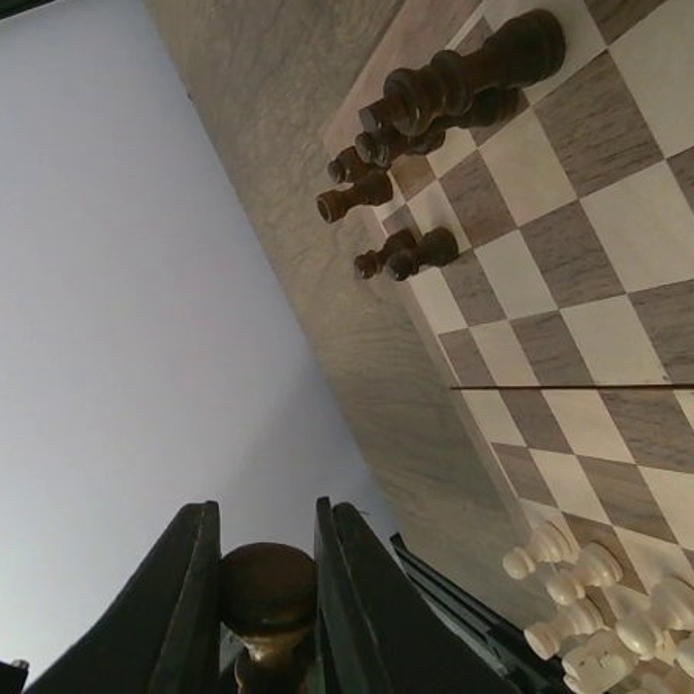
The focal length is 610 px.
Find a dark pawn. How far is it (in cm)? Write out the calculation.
Location: (436, 249)
Edge pixels: (388, 273), (455, 239)
Apparent span = sqrt((455 - 388)^2 + (273 - 239)^2) = 75 px
Real span: about 3.0 cm
Depth = focal length * real span / apparent span = 610 * 3.0 / 75 = 24.4 cm
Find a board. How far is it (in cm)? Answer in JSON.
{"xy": [590, 327], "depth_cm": 19.0}
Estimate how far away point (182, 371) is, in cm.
67.0
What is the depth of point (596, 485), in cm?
22.5
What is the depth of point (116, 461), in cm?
65.1
